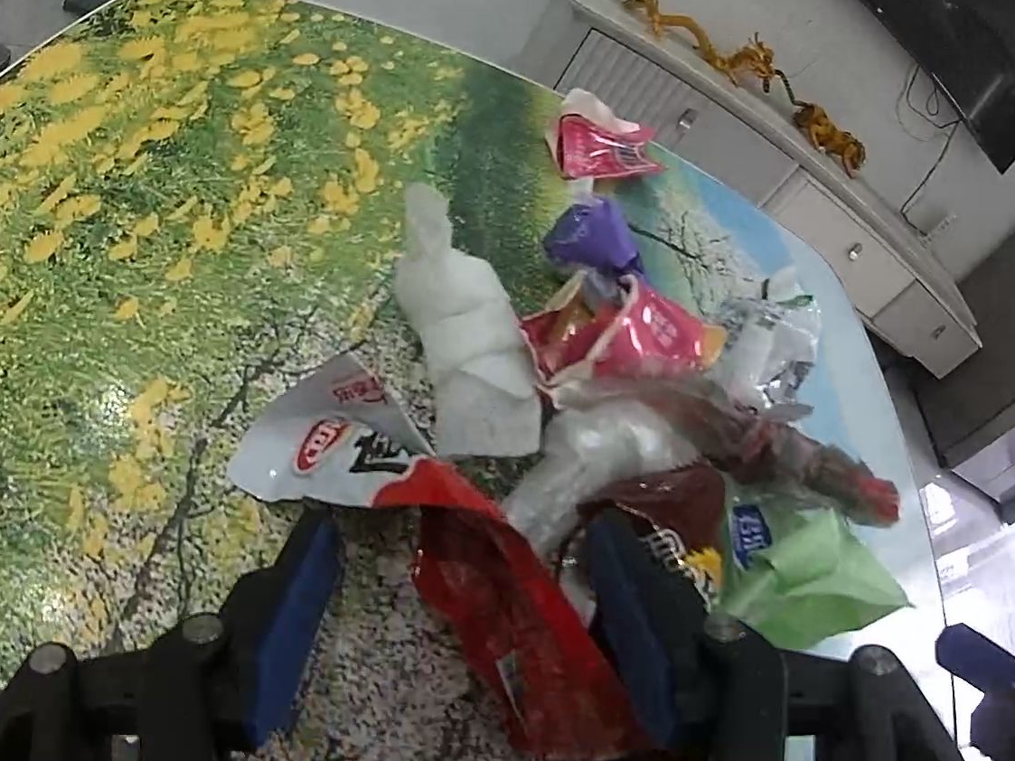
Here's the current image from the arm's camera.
If a robot mixed up left and right and fetched what it thought was the left one of the dark brown wrapper at [671, 498] and the crumpled white tissue in this image, which would it bring, the dark brown wrapper at [671, 498] or the crumpled white tissue?
A: the dark brown wrapper
B: the crumpled white tissue
A
If the screen darkens row by row starting at the top, which of the crumpled white tissue or the white wrapper at [336, 446] goes dark first?
A: the white wrapper
B: the crumpled white tissue
B
If the image is read out row by row starting from the top, is the red wrapper at [507, 606] reached before the crumpled white tissue?
A: yes
B: no
B
Hit the white wrapper at [336, 446] from its left side, as seen in the image: would it move toward the picture's middle?
A: yes
B: no
A
